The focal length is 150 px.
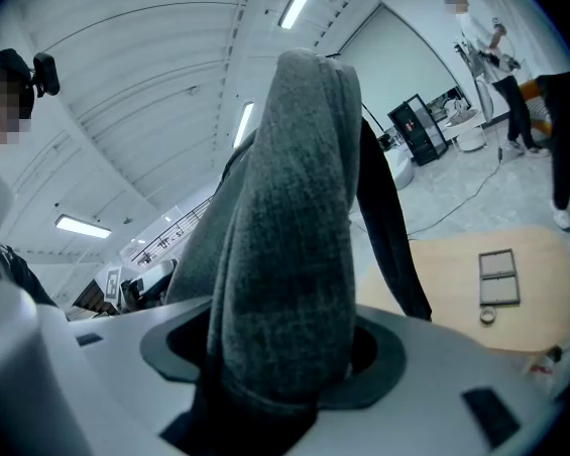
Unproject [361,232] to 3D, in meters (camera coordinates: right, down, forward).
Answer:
(0.999, 0.061, 1.889)

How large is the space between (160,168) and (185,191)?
132.0 centimetres

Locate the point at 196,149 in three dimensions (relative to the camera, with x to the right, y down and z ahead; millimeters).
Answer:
(-1620, -1445, 2356)

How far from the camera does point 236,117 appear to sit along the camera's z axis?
2397 millimetres

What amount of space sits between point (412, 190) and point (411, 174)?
14.56 inches

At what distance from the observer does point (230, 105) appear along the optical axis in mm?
1980

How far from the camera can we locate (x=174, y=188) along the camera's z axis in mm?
2766

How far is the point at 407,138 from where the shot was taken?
6.137 feet

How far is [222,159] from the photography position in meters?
3.462

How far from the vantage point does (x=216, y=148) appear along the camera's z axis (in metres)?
2.837

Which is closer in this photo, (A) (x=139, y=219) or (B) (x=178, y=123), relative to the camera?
(B) (x=178, y=123)

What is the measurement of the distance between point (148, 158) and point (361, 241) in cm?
310.6

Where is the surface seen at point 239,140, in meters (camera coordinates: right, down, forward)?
(-0.889, -1.746, 2.707)

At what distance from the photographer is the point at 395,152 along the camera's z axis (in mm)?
2036

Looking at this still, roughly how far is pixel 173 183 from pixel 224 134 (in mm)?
1445

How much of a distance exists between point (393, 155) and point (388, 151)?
0.533ft

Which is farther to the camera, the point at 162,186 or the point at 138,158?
the point at 162,186

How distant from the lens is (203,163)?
9.681ft

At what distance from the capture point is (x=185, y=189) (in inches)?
125.76

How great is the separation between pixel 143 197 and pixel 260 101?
289.7 centimetres
